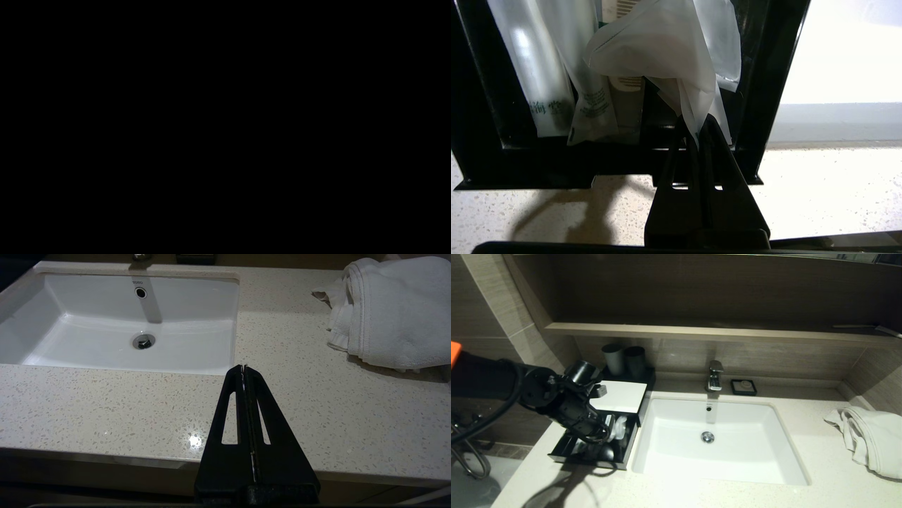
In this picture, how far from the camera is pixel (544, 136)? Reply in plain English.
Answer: Looks like 16.8 cm.
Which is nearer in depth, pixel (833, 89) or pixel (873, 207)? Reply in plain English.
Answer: Going with pixel (873, 207).
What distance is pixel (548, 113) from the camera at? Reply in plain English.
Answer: About 15.4 cm from the camera.
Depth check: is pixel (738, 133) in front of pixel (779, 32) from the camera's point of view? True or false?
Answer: false
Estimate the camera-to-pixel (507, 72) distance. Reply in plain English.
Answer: It's roughly 15.5 cm from the lens.
